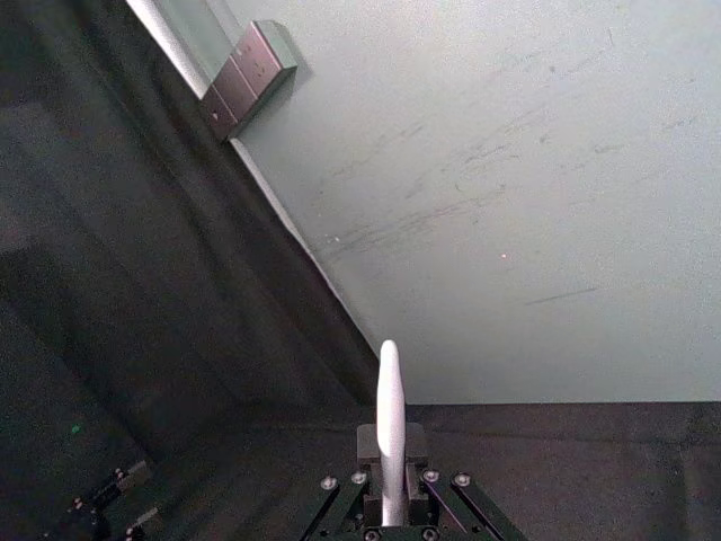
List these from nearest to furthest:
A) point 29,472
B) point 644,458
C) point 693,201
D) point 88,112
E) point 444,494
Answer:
point 444,494 < point 644,458 < point 693,201 < point 29,472 < point 88,112

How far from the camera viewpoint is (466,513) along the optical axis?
11.8 centimetres

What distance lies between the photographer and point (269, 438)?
25.96 inches

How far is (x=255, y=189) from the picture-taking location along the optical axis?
0.923 m

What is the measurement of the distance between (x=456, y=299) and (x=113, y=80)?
764 millimetres

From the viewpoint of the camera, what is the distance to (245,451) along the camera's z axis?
0.668 meters

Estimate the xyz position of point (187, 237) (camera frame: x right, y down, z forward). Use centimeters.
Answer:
(-34.7, -6.9, 89.1)

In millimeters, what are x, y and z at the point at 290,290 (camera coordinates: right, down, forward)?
(-149, 40, 951)

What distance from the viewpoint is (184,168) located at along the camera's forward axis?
2.908 feet

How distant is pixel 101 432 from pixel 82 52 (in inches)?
27.60

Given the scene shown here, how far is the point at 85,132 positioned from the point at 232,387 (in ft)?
1.863

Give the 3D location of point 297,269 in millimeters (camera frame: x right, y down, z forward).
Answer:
(-131, -3, 941)

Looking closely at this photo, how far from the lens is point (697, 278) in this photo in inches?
21.53

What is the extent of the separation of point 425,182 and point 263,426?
0.471 metres

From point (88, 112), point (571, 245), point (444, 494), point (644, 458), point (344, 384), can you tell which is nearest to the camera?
point (444, 494)

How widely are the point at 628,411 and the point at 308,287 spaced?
2.257 ft

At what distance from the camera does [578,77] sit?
0.511 m

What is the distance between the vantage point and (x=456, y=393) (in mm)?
918

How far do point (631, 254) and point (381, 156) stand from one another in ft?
1.287

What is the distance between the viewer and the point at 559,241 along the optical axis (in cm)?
62.7

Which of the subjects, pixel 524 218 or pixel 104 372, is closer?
pixel 524 218

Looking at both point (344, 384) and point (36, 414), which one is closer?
point (36, 414)

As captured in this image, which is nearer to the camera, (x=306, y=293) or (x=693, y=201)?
(x=693, y=201)
